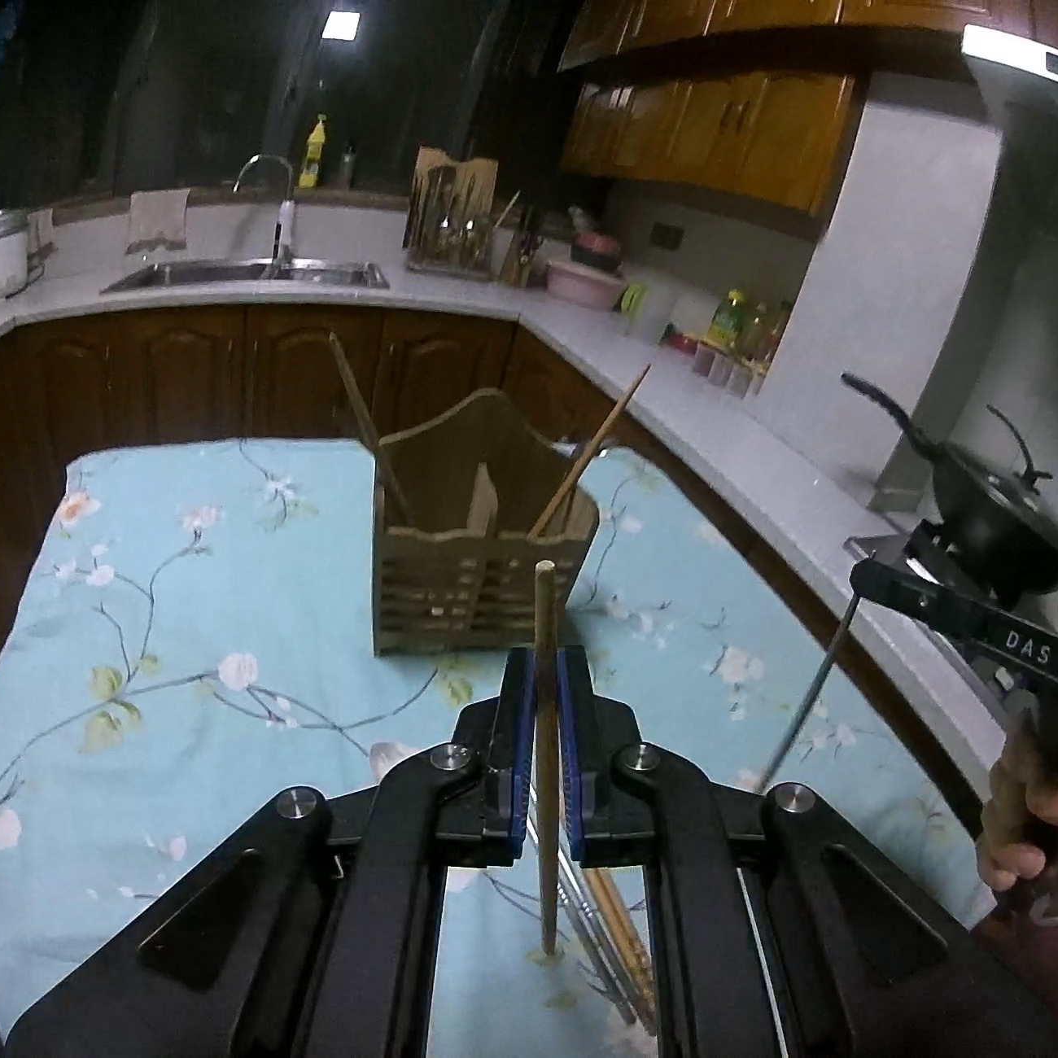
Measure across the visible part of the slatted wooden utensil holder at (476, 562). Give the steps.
True size ~ 14.9 cm
Edge pixels: (371, 525), (599, 514)
Apparent size = sqrt((599 - 371)**2 + (525 - 514)**2) = 228 px
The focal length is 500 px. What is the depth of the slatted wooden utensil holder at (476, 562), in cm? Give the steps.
Distance from the camera = focal length * true size / apparent size = 500 * 14.9 / 228 = 32.7 cm
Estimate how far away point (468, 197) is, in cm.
131.3
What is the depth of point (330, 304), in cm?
105.2
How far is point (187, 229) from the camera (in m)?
1.11
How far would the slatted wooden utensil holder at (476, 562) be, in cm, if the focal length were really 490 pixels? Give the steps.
Distance from the camera = focal length * true size / apparent size = 490 * 14.9 / 228 = 32.0 cm
